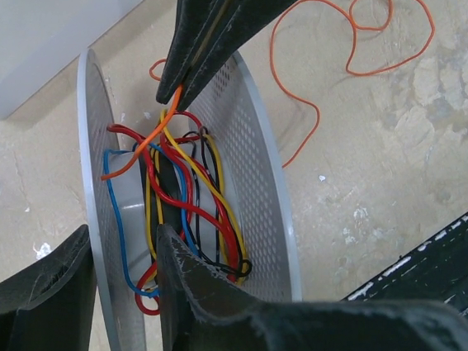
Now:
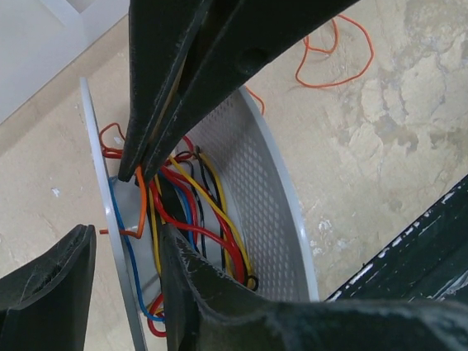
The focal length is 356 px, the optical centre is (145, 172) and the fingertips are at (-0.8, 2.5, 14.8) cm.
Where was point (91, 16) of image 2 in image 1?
out of view
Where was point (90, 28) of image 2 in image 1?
out of view
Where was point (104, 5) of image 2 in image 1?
out of view
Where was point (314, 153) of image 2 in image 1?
[354, 136]
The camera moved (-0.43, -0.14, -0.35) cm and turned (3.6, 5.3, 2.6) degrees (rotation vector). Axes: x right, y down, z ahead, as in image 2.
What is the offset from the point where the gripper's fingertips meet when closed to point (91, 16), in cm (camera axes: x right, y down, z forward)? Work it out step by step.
Same point in image 1: out of view, so can't triangulate
Depth ≈ 28.7 cm
Right of the camera = (x - centre x) * depth / focal length = (91 - 145) * 28.7 / 356 = -4.4 cm
Down from the camera = (y - centre y) * depth / focal length = (16 - 172) * 28.7 / 356 = -12.6 cm
From the fingertips = (right, down, depth) - fingertips = (-4.4, -12.6, 28.7) - (-0.8, 2.5, 14.8) = (-3.6, -15.1, 13.9) cm
Is that point where the fingertips would close? no
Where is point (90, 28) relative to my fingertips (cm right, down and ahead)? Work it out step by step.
Same point in image 1: out of view, so can't triangulate
Depth ≈ 30.2 cm
Right of the camera = (x - centre x) * depth / focal length = (90 - 145) * 30.2 / 356 = -4.7 cm
Down from the camera = (y - centre y) * depth / focal length = (28 - 172) * 30.2 / 356 = -12.2 cm
From the fingertips = (right, down, depth) - fingertips = (-4.7, -12.2, 30.2) - (-0.8, 2.5, 14.8) = (-3.9, -14.7, 15.4) cm
Is that point where the fingertips would close? no
